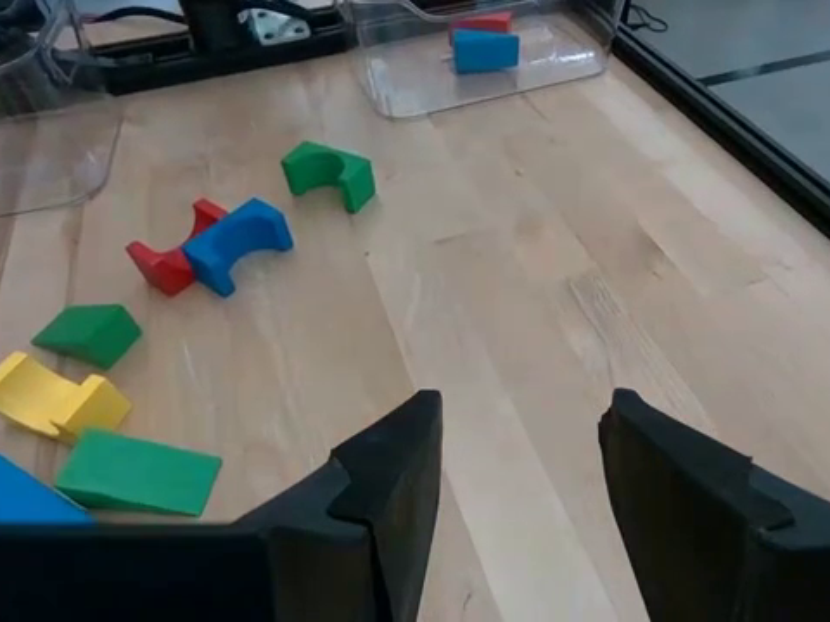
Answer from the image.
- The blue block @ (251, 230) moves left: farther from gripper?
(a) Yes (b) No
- (a) Yes
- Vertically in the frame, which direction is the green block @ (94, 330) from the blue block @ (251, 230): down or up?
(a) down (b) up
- (a) down
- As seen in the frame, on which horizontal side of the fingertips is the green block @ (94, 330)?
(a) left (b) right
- (a) left
